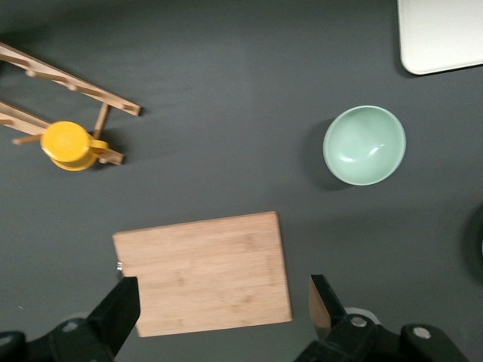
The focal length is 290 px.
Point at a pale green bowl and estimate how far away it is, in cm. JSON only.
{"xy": [364, 139], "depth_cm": 53.3}
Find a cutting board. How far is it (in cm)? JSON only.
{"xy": [210, 274], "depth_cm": 59.5}
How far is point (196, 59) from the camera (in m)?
0.530
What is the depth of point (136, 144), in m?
0.564
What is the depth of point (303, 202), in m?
0.570
